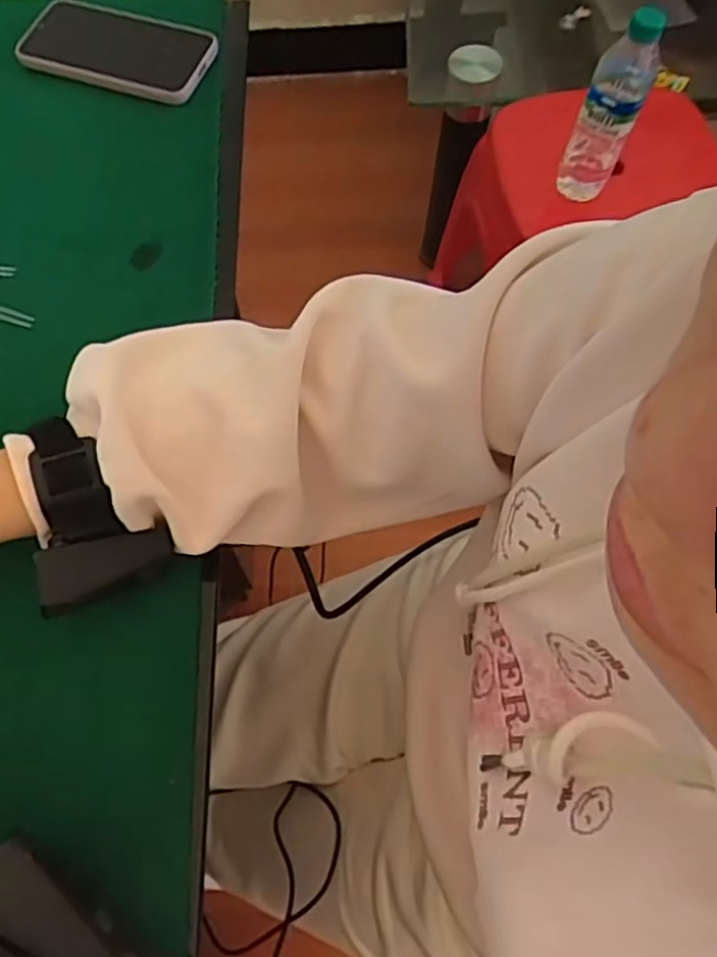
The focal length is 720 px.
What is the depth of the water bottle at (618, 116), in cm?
81.3
